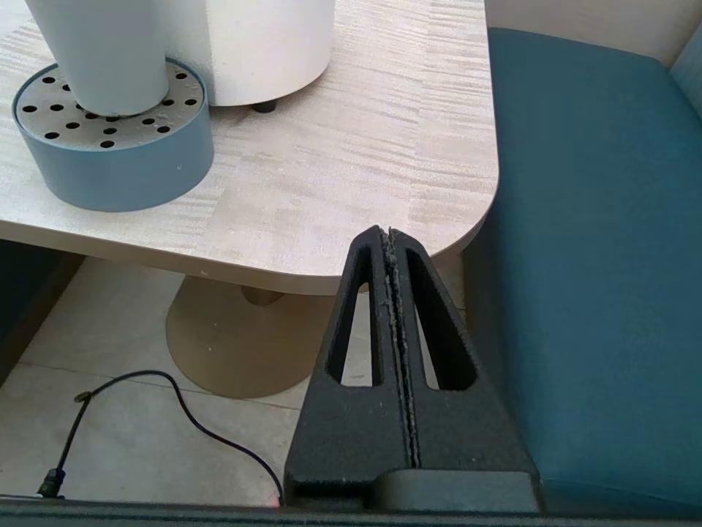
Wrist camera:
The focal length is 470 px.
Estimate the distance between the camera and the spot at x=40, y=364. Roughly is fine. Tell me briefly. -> 0.98 m or so.
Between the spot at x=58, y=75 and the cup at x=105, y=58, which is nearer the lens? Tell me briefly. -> Looks like the cup at x=105, y=58.
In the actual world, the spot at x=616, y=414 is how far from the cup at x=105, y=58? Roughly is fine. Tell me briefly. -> Just about 0.65 m.
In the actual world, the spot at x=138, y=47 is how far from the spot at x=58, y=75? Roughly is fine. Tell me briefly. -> 0.09 m or so.
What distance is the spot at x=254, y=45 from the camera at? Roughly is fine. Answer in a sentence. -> It's roughly 0.34 m from the lens.
